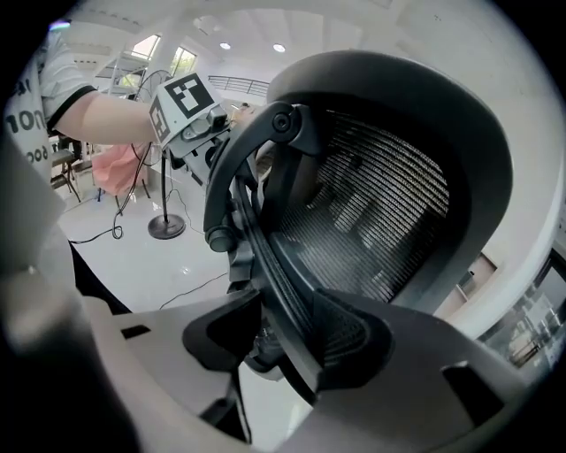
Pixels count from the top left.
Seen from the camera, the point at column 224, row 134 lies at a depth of 7.2 inches.
